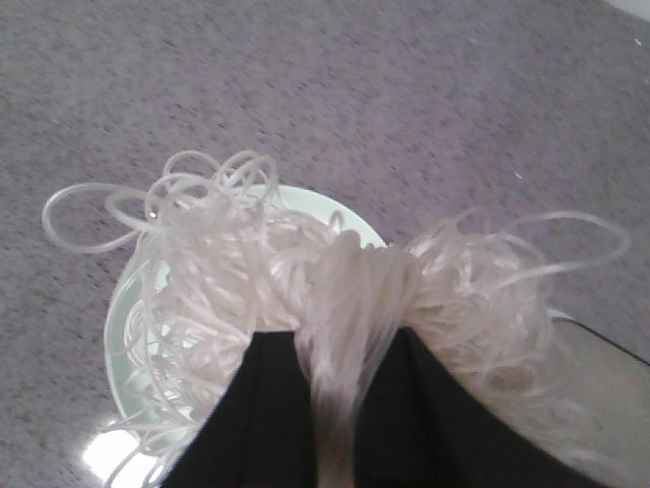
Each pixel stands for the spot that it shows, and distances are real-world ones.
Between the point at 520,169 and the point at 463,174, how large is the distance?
0.137 feet

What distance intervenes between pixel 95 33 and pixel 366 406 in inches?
18.11

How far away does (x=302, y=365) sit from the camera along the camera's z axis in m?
0.097

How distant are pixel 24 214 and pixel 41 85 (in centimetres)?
12.3

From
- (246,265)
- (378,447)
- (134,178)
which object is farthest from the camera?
(134,178)

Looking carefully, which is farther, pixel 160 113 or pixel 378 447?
pixel 160 113

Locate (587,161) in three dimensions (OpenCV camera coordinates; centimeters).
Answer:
(19.5, -5.2, 37.1)

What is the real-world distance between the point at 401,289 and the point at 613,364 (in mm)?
213

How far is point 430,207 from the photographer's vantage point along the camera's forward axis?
1.164 ft

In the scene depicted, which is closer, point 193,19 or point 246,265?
point 246,265

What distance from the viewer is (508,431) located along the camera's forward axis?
0.254 ft

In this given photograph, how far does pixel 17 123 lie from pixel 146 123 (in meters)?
0.103

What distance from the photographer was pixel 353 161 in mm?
375

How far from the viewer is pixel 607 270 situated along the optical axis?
0.330 meters

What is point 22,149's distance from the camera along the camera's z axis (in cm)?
39.0

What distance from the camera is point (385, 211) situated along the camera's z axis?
0.354m

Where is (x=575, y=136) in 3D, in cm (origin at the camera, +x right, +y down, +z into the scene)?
(19.1, -7.2, 38.1)

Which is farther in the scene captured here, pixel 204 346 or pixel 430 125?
pixel 430 125

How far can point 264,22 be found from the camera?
44.4cm

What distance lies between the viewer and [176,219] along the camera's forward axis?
5.91 inches

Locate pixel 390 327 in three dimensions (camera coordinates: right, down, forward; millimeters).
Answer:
(15, 20, 106)

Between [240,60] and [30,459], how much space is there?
1.058ft

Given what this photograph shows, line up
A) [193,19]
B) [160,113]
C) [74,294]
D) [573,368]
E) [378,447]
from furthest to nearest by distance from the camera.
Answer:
[193,19] > [160,113] > [74,294] > [573,368] > [378,447]
